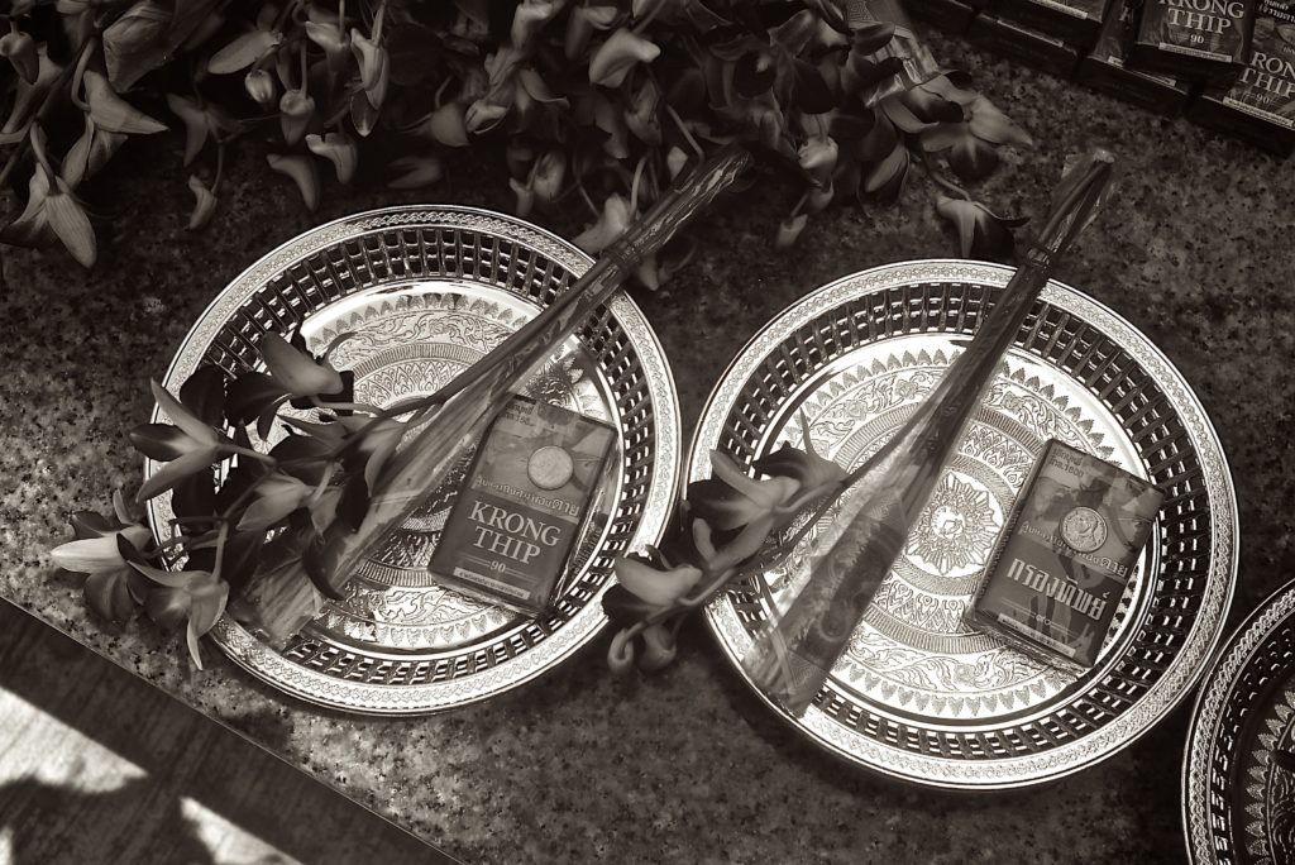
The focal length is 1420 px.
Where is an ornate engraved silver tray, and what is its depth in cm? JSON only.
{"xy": [923, 598], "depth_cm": 61.4}
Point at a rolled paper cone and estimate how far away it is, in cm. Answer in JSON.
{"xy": [907, 473], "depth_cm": 61.5}
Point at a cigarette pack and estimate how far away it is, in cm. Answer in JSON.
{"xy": [1066, 558], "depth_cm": 60.1}
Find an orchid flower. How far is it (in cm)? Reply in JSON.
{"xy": [175, 444], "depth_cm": 54.7}
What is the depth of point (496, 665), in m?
0.594
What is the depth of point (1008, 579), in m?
0.599
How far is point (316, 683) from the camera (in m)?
0.596
